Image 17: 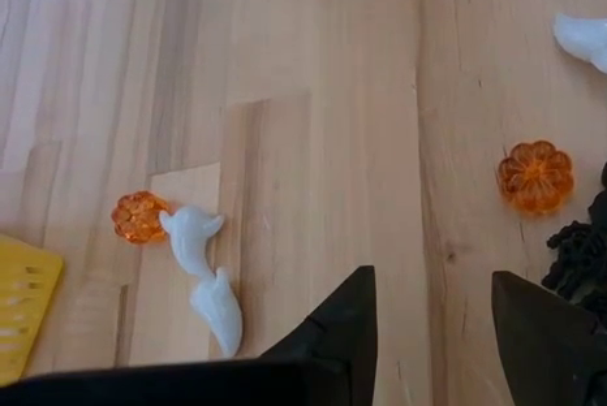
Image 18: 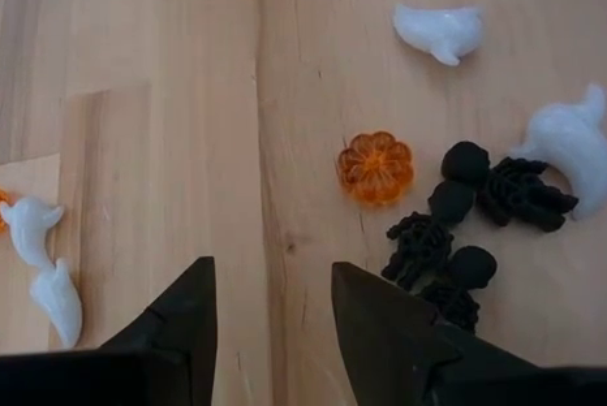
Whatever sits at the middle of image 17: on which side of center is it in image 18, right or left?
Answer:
left
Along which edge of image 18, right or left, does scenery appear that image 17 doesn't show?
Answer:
right
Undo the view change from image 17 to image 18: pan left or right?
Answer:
left
